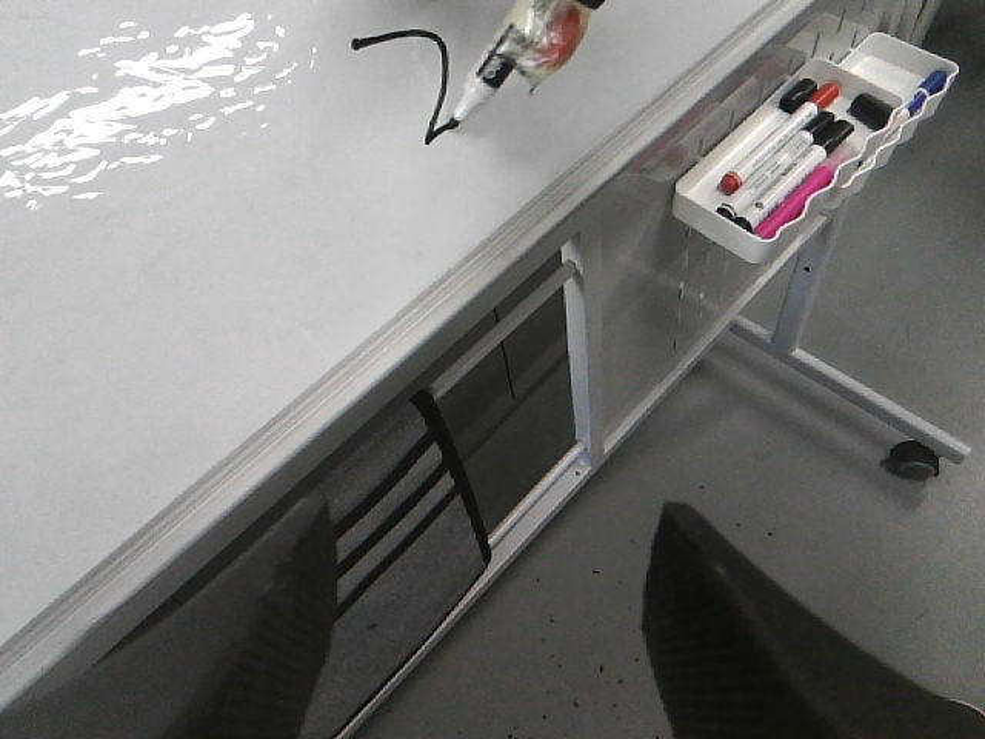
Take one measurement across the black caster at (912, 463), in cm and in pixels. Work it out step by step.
Actual size ≈ 5.4 cm
Edges: (905, 478), (922, 445)
Size in the image = √((922 − 905)² + (478 − 445)²) = 37 px
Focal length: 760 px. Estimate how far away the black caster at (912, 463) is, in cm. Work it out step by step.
Depth = focal length × actual size ÷ size in the image = 760 × 5.4 ÷ 37 = 110.9 cm
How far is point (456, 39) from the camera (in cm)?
34.1
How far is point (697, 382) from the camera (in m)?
1.265
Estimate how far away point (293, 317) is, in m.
0.320
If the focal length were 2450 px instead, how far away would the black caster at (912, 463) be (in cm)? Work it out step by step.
Depth = focal length × actual size ÷ size in the image = 2450 × 5.4 ÷ 37 = 357.6 cm
